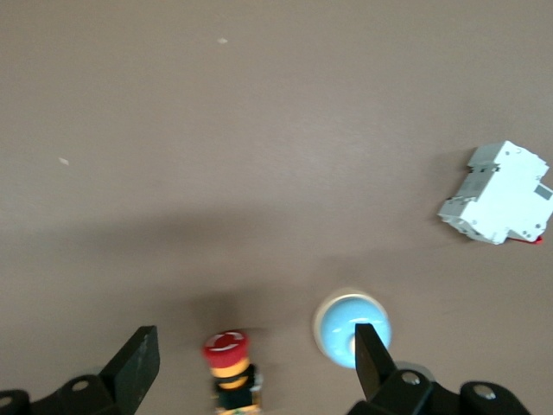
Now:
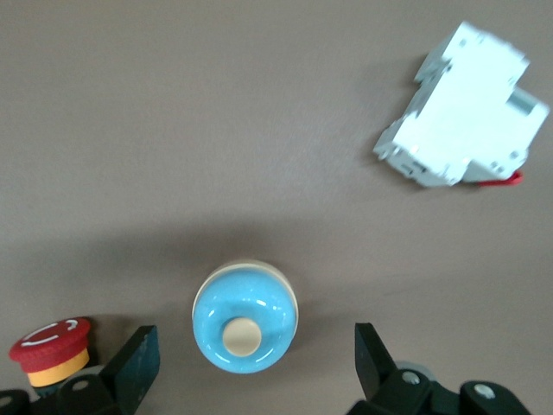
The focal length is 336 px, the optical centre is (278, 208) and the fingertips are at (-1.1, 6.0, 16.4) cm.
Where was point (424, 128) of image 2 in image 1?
[481, 208]
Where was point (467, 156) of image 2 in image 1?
[507, 226]
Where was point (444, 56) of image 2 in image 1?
[495, 161]
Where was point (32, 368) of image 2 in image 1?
[221, 366]
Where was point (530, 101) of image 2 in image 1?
[548, 192]
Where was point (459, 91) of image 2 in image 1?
[504, 184]
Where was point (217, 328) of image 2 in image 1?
[343, 339]
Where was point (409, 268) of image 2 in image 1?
[461, 294]
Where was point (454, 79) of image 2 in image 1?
[502, 177]
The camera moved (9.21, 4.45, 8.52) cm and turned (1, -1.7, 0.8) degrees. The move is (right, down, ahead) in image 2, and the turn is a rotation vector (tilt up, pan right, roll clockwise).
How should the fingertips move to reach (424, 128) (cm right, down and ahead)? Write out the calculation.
Match in image 1: (481, 208)
Lens distortion: small
Corrected for the turn = (481, 208) rotated by (-1, 1.7, -0.8) degrees = (495, 211)
Parallax in y = 211 - 128 = 83 px
Pixels from centre = 211 - 208 = 3 px
Depth = (focal length * move down - pixels from centre * move ahead) / parallax = (336 * 4.45 - 3 * 8.52) / 83 = (1495.2 - 25.56) / 83 = 1469.64 / 83 = 17.7 cm
Right of the camera = (x - centre x) * depth / focal length = (424 - 278) * 17.7 / 336 = 7.7 cm
Down from the camera = (y - centre y) * depth / focal length = (128 - 208) * 17.7 / 336 = -4.2 cm
Offset = (right, down, depth) - fingertips = (7.7, -4.2, 17.7) - (-1.1, 6.0, 16.4) = (8.8, -10.2, 1.3) cm
Would the fingertips close on that exact spot? no
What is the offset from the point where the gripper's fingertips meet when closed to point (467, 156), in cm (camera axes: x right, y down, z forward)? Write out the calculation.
Match in image 1: (507, 226)
Lens distortion: small
Corrected for the turn = (507, 226) rotated by (-1, 1.7, -0.8) degrees = (522, 229)
Parallax in y = 229 - 156 = 73 px
Pixels from centre = 229 - 208 = 21 px
Depth = (focal length * move down - pixels from centre * move ahead) / parallax = (336 * 4.45 - 21 * 8.52) / 73 = (1495.2 - 178.92) / 73 = 1316.28 / 73 = 18.0 cm
Right of the camera ~ 10.2 cm
Down from the camera ~ -2.9 cm
Offset = (right, down, depth) - fingertips = (10.2, -2.9, 18.0) - (-1.1, 6.0, 16.4) = (11.3, -8.9, 1.6) cm
Would the fingertips close on that exact spot? no
